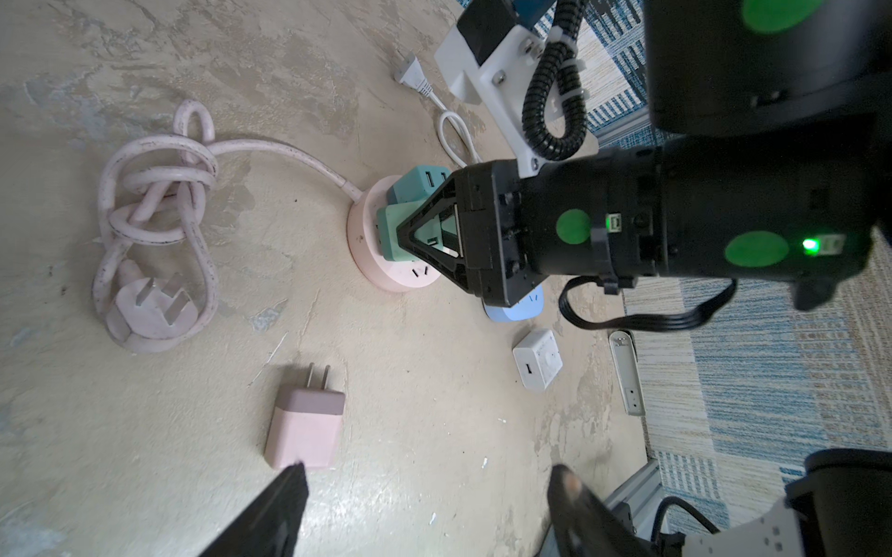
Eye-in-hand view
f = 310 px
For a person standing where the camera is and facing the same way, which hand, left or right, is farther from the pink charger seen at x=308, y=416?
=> Right.
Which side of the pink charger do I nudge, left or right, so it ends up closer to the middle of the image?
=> Left.
